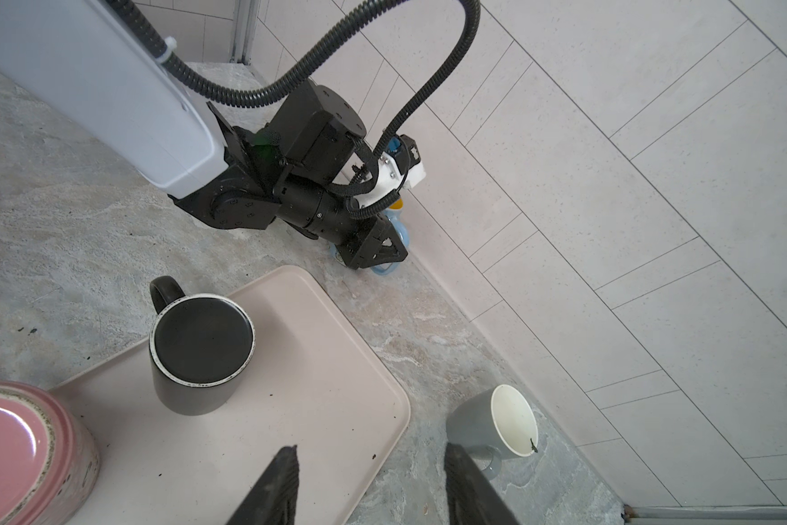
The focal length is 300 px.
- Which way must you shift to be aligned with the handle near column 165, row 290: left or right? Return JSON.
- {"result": "left"}
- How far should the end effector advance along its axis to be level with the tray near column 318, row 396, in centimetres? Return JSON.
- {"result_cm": 22.3}
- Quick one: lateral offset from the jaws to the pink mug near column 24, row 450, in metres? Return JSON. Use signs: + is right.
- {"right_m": -0.188}
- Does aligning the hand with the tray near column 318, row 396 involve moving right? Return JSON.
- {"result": false}
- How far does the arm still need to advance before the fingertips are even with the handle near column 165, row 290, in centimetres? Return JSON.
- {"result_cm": 18.5}
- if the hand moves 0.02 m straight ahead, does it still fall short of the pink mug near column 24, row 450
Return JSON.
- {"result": true}
